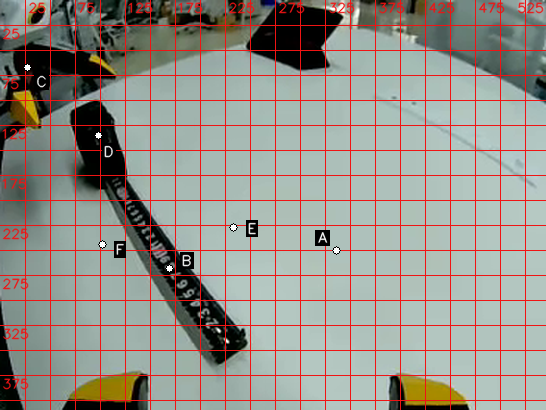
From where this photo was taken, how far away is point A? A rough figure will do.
10 inches

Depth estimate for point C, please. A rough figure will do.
11 inches

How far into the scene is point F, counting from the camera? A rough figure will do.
10 inches

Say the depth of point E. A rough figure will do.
11 inches

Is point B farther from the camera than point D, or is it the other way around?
point D

